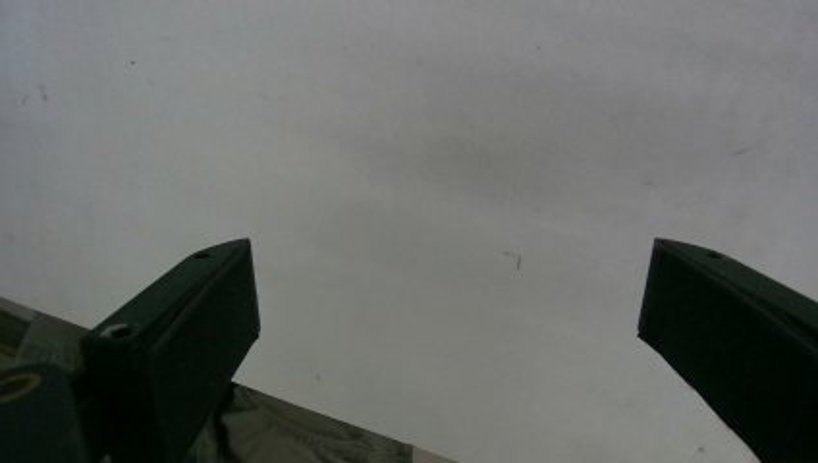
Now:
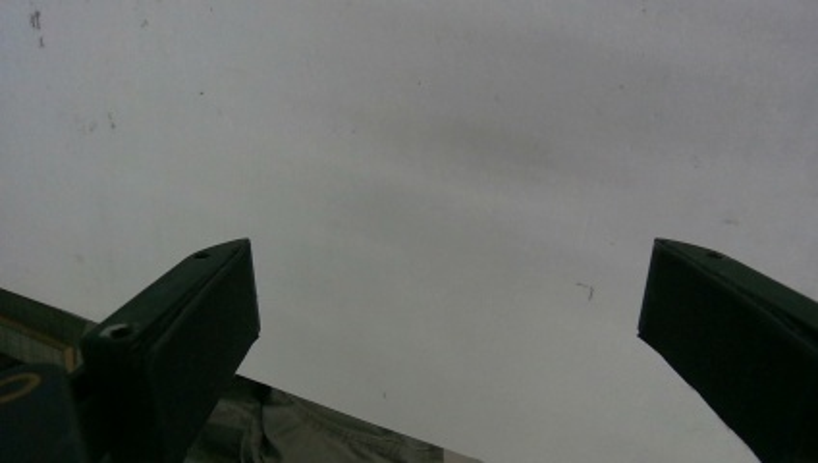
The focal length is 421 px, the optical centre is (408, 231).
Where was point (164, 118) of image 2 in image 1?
[98, 87]
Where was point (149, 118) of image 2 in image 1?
[82, 88]
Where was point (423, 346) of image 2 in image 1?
[368, 325]
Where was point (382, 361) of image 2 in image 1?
[327, 344]
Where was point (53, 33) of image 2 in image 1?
out of view
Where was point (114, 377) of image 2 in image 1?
on the gripper
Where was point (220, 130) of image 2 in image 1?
[155, 97]
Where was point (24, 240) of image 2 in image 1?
out of view
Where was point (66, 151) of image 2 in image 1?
out of view
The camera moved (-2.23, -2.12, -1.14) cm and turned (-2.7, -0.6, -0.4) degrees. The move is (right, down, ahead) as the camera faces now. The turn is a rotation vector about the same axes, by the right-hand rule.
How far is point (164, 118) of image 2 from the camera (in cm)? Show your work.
Match in image 1: (98, 87)
Lens distortion: small
Corrected for the turn = (98, 87) rotated by (2.7, 0.6, 0.4) degrees = (100, 63)
Shift in x = 100 - 164 = -64 px
Pixels from centre = 100 - 408 = -308 px
Depth = (focal length * move right - pixels from centre * move ahead) / shift = (421 * (-2.23) - (-308) * (-1.14)) / (-64) = (-938.83 - 351.12) / (-64) = -1289.95 / (-64) = 20.2 cm
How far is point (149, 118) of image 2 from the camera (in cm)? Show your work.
Match in image 1: (82, 88)
Lens distortion: small
Corrected for the turn = (82, 88) rotated by (2.7, 0.6, 0.4) degrees = (84, 64)
Shift in x = 84 - 149 = -65 px
Pixels from centre = 84 - 408 = -324 px
Depth = (focal length * move right - pixels from centre * move ahead) / shift = (421 * (-2.23) - (-324) * (-1.14)) / (-65) = (-938.83 - 369.36) / (-65) = -1308.19 / (-65) = 20.1 cm
